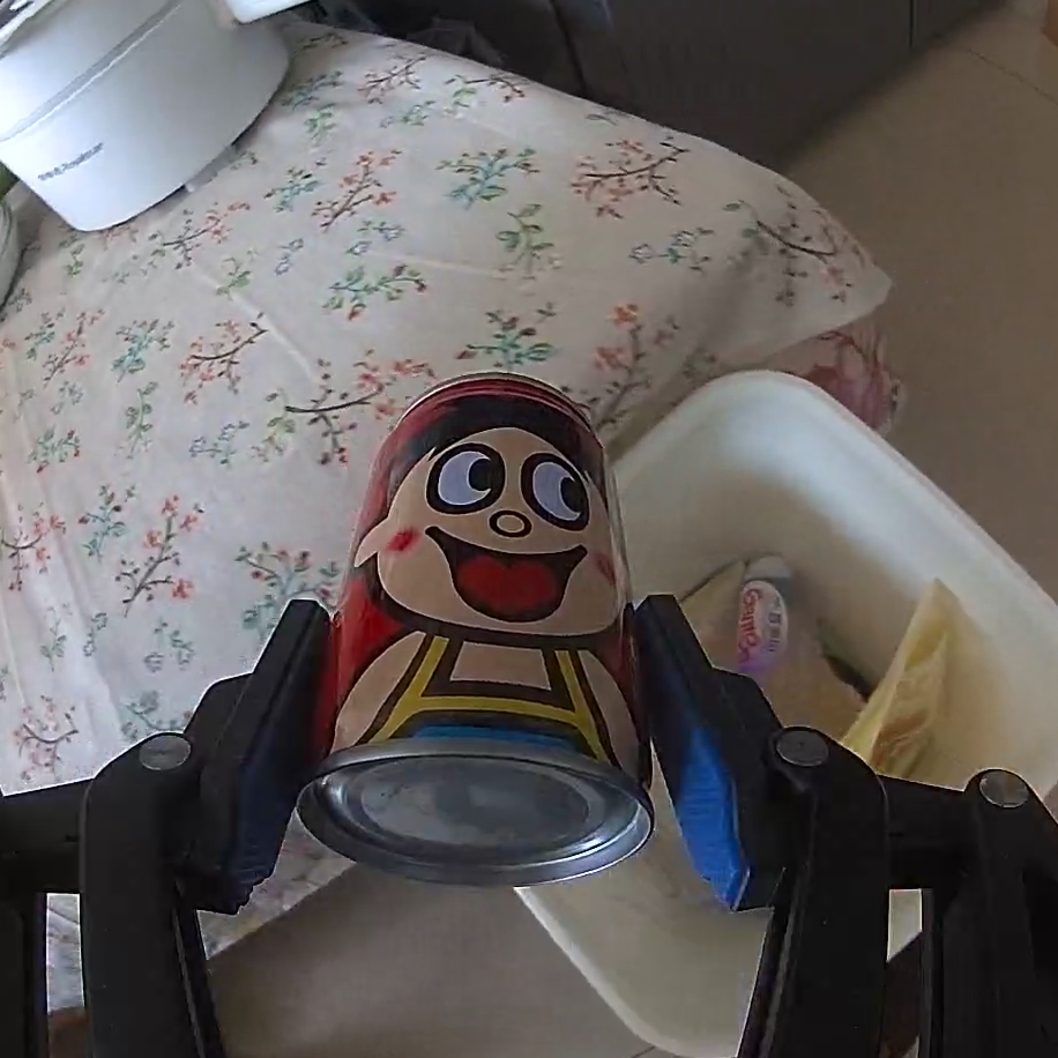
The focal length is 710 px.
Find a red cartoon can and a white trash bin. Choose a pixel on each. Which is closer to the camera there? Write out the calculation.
Red cartoon can: pixel (482, 732), depth ≈ 8.1 cm
White trash bin: pixel (758, 461), depth ≈ 32.6 cm
Depths: 8.1 < 32.6
Closer: red cartoon can
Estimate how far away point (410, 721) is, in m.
0.083
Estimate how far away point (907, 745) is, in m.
0.296
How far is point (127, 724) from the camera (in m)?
0.259
